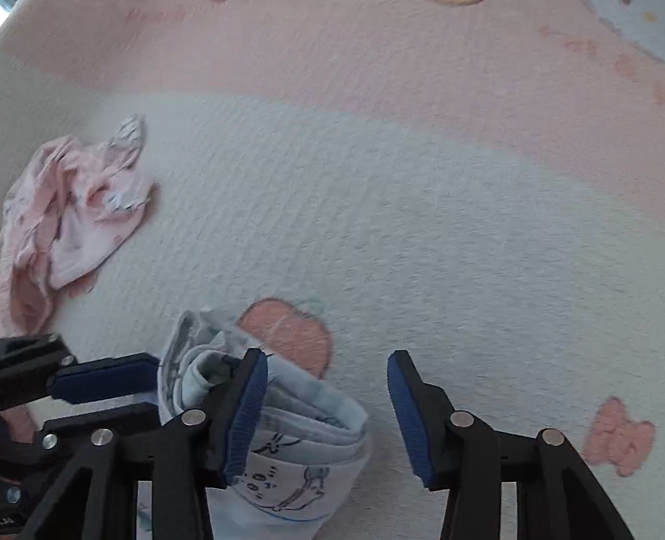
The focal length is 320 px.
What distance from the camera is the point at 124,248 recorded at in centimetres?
21.8

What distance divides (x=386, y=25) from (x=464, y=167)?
154mm

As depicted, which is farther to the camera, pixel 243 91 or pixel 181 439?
pixel 243 91

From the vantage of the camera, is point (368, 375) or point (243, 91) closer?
point (368, 375)

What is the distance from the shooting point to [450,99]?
0.599 feet

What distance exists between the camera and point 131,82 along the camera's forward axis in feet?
1.003

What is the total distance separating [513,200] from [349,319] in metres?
0.112

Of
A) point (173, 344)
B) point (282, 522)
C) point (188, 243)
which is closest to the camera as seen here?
point (282, 522)

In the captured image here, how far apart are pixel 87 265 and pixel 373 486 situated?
0.269m

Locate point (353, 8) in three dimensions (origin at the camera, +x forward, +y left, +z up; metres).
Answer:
(0.220, -0.021, 0.239)

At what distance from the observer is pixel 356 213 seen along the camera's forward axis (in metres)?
0.177

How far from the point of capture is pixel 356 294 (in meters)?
0.164

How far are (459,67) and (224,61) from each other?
22.5 centimetres

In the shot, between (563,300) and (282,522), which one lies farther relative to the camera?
(563,300)

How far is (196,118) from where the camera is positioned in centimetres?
24.5

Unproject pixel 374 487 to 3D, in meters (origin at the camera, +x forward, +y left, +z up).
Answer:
(0.131, -0.022, -0.107)

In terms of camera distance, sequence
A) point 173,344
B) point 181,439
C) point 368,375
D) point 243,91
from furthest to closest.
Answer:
1. point 243,91
2. point 368,375
3. point 173,344
4. point 181,439

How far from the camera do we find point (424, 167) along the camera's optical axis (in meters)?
0.174

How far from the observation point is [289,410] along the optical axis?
118 mm

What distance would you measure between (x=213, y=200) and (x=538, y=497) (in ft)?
0.755

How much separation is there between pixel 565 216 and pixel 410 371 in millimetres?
130

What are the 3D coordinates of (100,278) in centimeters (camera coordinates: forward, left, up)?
(21.9, 19.5, -0.6)

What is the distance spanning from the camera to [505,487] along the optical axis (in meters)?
0.113
